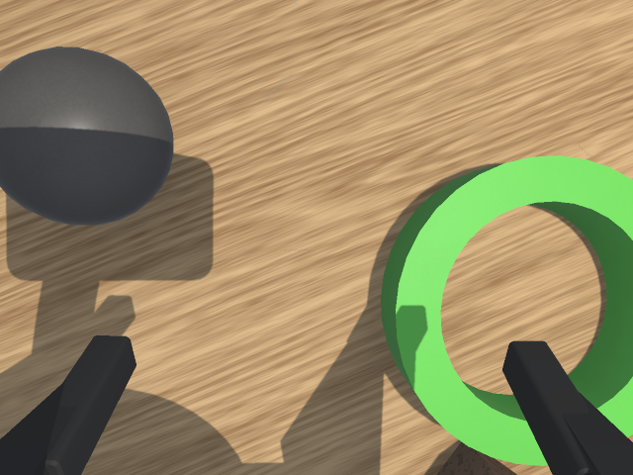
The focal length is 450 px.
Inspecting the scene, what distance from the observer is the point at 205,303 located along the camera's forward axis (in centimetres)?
16.9

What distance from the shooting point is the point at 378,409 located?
0.17 metres

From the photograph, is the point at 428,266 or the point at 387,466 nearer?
the point at 428,266

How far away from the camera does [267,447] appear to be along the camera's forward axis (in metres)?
0.17

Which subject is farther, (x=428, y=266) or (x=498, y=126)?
(x=498, y=126)

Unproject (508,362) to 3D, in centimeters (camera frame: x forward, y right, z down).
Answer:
(9.8, 4.2, 2.7)

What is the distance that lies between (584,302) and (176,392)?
0.16 metres

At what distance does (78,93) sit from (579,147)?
0.17 meters

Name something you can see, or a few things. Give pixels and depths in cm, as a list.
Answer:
- ball [81, 137]: 11.4 cm

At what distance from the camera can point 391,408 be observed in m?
0.17

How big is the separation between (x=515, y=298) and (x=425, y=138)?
72 millimetres

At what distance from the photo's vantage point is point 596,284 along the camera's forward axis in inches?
7.01

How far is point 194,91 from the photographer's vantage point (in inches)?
6.49

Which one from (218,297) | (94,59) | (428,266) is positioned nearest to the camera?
(94,59)

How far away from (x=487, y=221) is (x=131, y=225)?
0.13 meters

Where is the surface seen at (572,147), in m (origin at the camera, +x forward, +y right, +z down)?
(0.175, 0.100, -0.035)

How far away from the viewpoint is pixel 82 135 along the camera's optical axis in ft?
0.38

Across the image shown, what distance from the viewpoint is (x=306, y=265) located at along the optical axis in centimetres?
17.0
